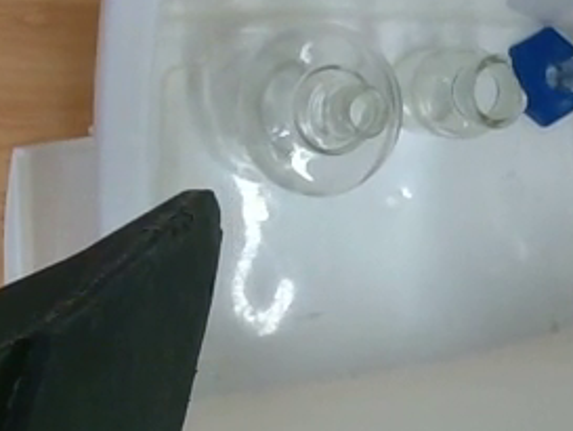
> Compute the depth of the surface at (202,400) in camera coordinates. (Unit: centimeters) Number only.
42.3
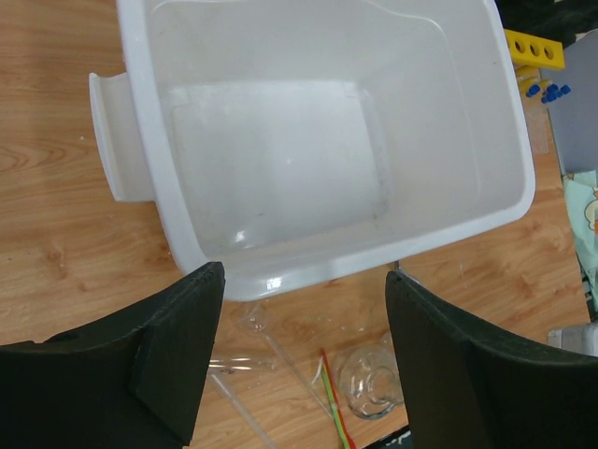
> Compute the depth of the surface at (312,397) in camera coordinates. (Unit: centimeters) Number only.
41.6
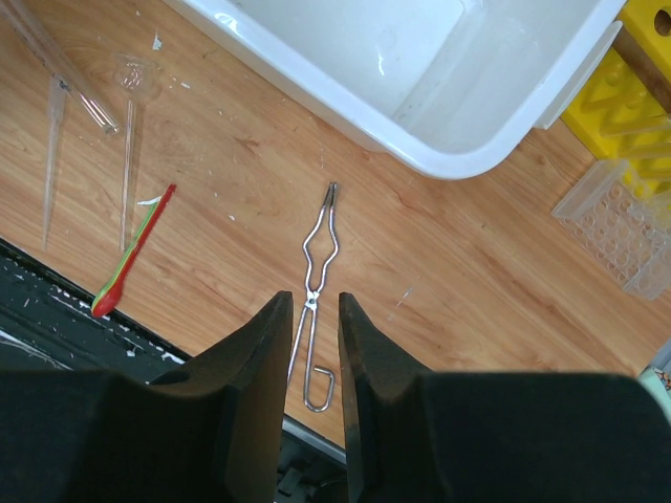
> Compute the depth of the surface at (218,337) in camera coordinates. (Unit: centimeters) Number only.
40.6
